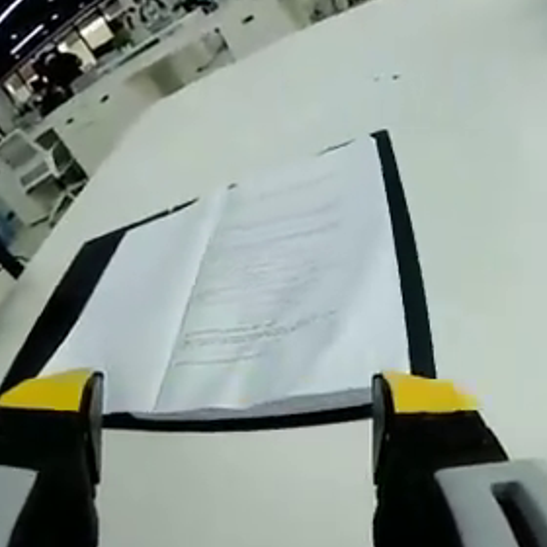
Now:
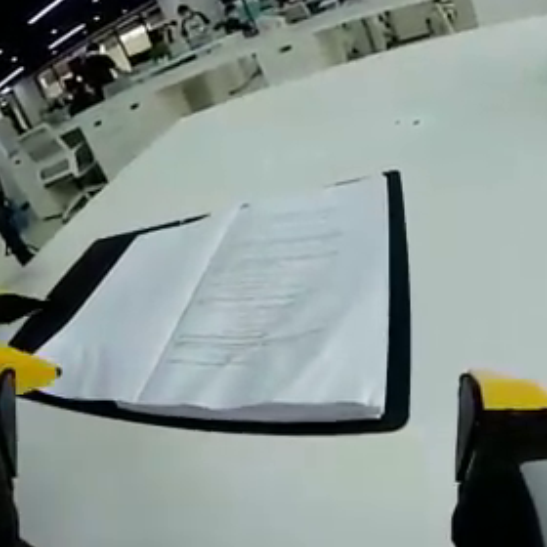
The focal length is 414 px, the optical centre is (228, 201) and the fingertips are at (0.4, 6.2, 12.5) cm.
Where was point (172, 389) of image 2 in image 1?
[188, 393]
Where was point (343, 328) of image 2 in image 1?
[356, 305]
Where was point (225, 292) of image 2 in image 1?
[226, 281]
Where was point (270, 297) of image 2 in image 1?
[274, 281]
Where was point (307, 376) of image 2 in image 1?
[328, 361]
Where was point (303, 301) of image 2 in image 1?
[310, 281]
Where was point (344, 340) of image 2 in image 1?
[360, 319]
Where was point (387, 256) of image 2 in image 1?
[389, 222]
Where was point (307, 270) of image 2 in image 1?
[309, 247]
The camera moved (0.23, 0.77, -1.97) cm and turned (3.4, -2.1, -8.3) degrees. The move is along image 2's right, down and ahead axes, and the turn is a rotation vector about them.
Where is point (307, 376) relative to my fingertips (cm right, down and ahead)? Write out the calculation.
In image 1: (328, 361)
Lens distortion: significant, but it mostly cancels in the depth
With the camera's turn undone = (328, 361) rotated by (-3.4, 2.1, 8.3) degrees = (320, 406)
Parallax in y = 406 - 376 = 30 px
Pixels from centre = 406 - 201 = 205 px
Depth = (focal length * move down - pixels from centre * move ahead) / parallax = (414 * 0.77 - 205 * (-1.97)) / 30 = (318.78 - (-403.85)) / 30 = 722.63 / 30 = 24.1 cm
Right of the camera ≈ 5.0 cm
Down from the camera ≈ 11.0 cm
Offset = (right, down, depth) - fingertips = (5.0, 11.0, 24.1) - (0.4, 6.2, 12.5) = (4.6, 4.8, 11.6) cm
If I closed now, would that point be between the fingertips? no
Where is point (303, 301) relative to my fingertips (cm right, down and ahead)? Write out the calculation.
In image 1: (310, 281)
Lens distortion: too large to triangulate
Depth by eye ≈ 32.2 cm
Right of the camera ≈ 6.1 cm
Down from the camera ≈ 8.1 cm
Offset = (right, down, depth) - fingertips = (6.1, 8.1, 32.2) - (0.4, 6.2, 12.5) = (5.7, 1.9, 19.7) cm
If I closed now, would that point be between the fingertips? no
